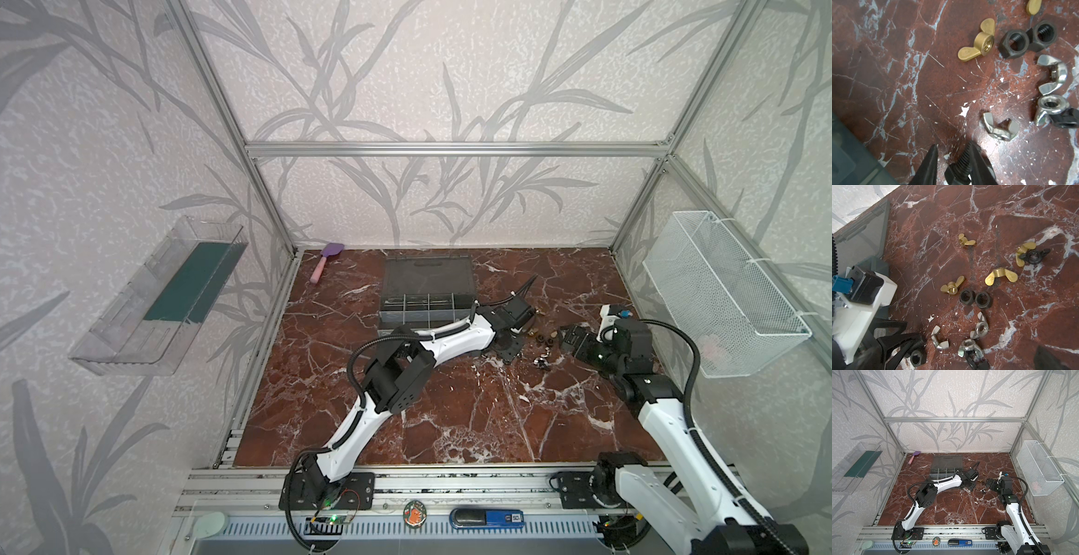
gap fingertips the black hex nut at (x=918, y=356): 20 cm
